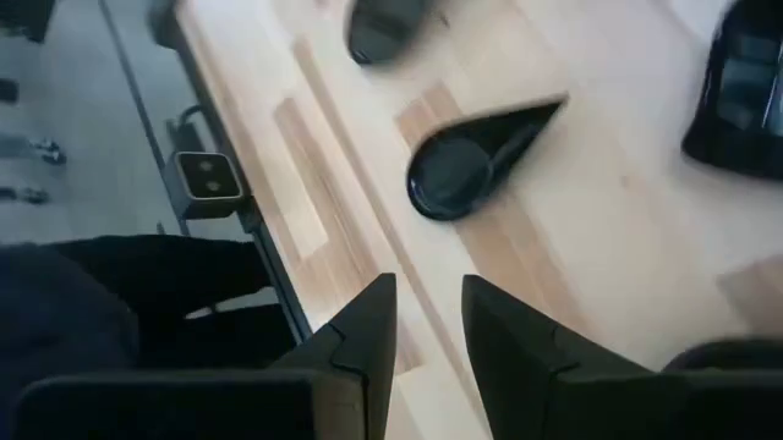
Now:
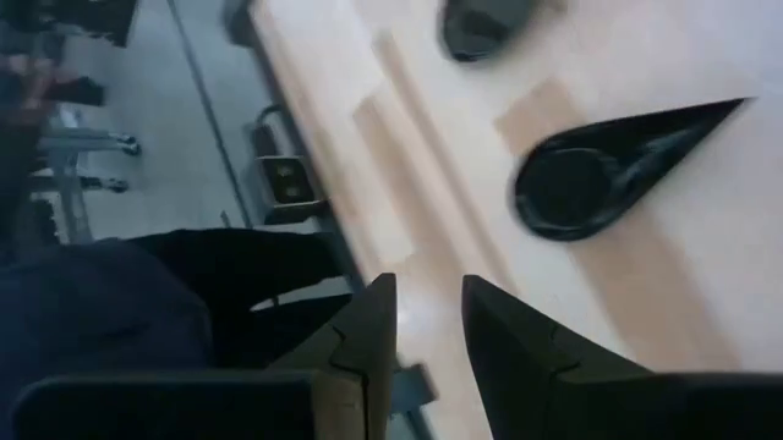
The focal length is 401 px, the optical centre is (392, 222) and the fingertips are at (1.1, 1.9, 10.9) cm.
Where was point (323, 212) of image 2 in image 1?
[244, 208]
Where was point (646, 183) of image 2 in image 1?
[507, 170]
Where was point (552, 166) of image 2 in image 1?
[440, 156]
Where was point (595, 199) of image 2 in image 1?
[473, 184]
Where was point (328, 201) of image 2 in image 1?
[249, 197]
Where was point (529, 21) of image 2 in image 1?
[422, 29]
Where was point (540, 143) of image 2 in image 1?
[429, 136]
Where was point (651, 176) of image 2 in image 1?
[510, 164]
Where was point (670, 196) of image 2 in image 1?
[525, 181]
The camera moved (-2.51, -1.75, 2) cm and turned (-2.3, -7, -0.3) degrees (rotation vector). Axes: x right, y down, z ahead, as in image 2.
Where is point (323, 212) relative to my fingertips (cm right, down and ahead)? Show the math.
Same point in image 1: (244, 208)
Lens distortion: small
Without the rotation = (244, 208) rotated by (2.3, 7, 0.3) degrees = (297, 192)
Disparity in x = 297 − 323 = -26 px
Pixels from centre = 297 − 392 = -95 px
Depth = (focal length × move right − pixels from centre × move ahead) ÷ disparity = (401 × (-2.51) − (-95) × 2) ÷ (-26) = (-1006.51 − (-190)) ÷ (-26) = -816.51 ÷ (-26) = 31.4 cm
Right of the camera = (x − centre x) × depth ÷ focal length = (323 − 392) × 31.4 ÷ 401 = -5.4 cm
Down from the camera = (y − centre y) × depth ÷ focal length = (212 − 222) × 31.4 ÷ 401 = -0.8 cm
From the fingertips = (right, down, depth) − fingertips = (-5.4, -0.8, 31.4) − (1.1, 1.9, 10.9) = (-6.5, -2.7, 20.5) cm
Would closing now pinch that exact spot? no
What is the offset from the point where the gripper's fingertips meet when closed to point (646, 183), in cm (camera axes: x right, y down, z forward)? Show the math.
Same point in image 1: (507, 170)
Lens distortion: small
Without the rotation = (507, 170) rotated by (2.3, 7, 0.3) degrees = (563, 152)
Disparity in x = 563 − 646 = -83 px
Pixels from centre = 563 − 392 = 171 px
Depth = (focal length × move right − pixels from centre × move ahead) ÷ disparity = (401 × (-2.51) − 171 × 2) ÷ (-83) = (-1006.51 − 342) ÷ (-83) = -1348.51 ÷ (-83) = 16.2 cm
Right of the camera ≈ 10.4 cm
Down from the camera ≈ -1.6 cm
From the fingertips = (right, down, depth) − fingertips = (10.4, -1.6, 16.2) − (1.1, 1.9, 10.9) = (9.3, -3.5, 5.3) cm
Would closing now pinch that exact spot? no
